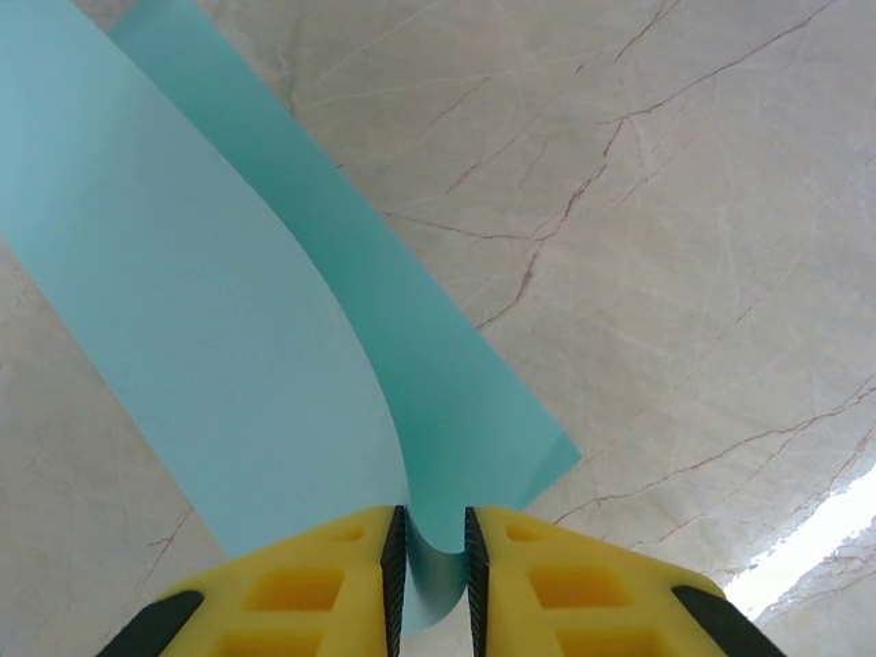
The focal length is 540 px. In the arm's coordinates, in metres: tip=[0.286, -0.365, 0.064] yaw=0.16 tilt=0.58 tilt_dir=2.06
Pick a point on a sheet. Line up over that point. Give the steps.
Sheet: pixel (205, 301)
Going straight down, the gripper lands at: (470, 484)
Error right in the picture ~ -0.076 m
Error up in the picture ~ 0.050 m
Picture right, in the arm's axes = (cos(yaw), sin(yaw)) = (cos(0.16), sin(0.16)) = (0.987, 0.159)
Picture up, in the arm's axes = (-sin(yaw), cos(yaw)) = (-0.159, 0.987)
Move = error right * picture right + error up * picture up = -0.076 * (0.987, 0.159) + 0.050 * (-0.159, 0.987) = (-0.083, 0.037) m
Goal = tip + move = (0.286, -0.365) + (-0.083, 0.037) = (0.203, -0.328) m
Length of the move = sqrt((-0.083)**2 + 0.037**2) = 0.091 m
Lined up already (within 0.02 m)? 0.091 >= 0.02, so no
